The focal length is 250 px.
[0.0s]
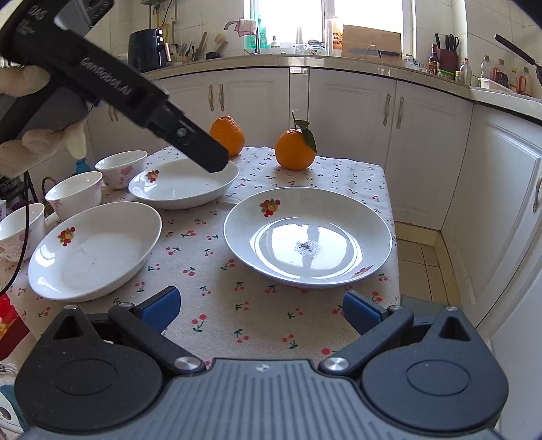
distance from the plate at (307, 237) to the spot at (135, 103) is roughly 23.4 cm
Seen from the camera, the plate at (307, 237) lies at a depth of 29.1 cm.
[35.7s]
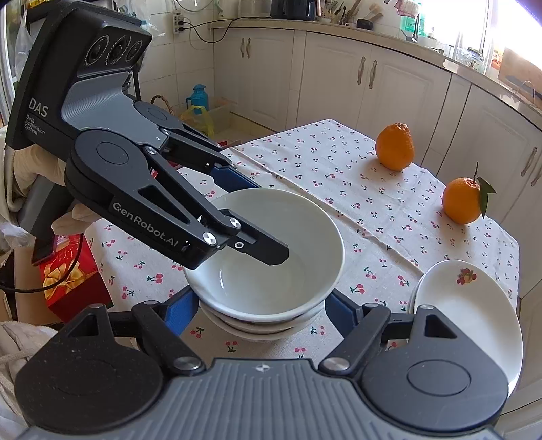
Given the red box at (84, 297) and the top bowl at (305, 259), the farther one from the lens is the red box.
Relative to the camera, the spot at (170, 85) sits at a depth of 148.6 cm.
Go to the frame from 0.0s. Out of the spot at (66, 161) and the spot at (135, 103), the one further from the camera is the spot at (66, 161).
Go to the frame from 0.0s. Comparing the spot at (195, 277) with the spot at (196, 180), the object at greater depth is the spot at (196, 180).
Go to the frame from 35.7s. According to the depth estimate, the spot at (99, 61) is 8.6 cm from the camera.
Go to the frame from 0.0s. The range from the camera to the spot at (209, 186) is 41.6 cm.
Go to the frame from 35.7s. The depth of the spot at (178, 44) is 129.7 cm.
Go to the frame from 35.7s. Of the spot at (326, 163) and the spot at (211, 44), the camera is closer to the spot at (326, 163).
